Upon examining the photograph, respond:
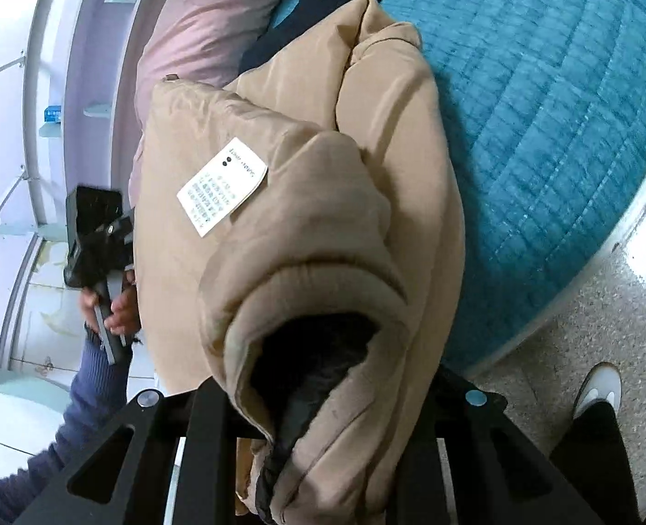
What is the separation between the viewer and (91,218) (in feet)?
0.899

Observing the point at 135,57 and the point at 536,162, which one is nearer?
the point at 536,162

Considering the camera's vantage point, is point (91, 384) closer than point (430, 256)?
No

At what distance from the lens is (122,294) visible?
298 mm

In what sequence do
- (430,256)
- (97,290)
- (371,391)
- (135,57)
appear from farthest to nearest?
(135,57)
(97,290)
(430,256)
(371,391)

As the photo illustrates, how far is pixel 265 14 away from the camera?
1.075 feet

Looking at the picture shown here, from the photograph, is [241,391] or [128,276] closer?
[241,391]

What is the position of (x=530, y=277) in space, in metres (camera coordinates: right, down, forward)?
(0.075, 0.006, 0.083)

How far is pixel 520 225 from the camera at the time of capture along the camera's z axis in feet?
0.273

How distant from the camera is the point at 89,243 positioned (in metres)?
0.260

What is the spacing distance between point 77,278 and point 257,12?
474 millimetres

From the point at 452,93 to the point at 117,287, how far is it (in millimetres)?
393

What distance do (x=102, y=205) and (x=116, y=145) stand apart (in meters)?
0.853

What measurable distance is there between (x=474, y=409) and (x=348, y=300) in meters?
0.051

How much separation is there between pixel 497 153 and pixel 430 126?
1.19 inches

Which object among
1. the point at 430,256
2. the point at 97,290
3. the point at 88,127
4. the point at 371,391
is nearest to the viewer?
the point at 371,391

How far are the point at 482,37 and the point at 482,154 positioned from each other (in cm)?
5.9

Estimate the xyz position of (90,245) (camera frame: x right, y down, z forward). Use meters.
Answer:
(-0.279, -0.018, 0.261)

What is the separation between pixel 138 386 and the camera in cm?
93.7

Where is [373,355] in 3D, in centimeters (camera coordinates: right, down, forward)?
(1.1, 2.1, 6.1)

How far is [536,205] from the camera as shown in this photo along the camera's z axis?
0.252 ft

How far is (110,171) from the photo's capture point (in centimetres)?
89.9

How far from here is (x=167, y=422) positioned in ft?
0.209
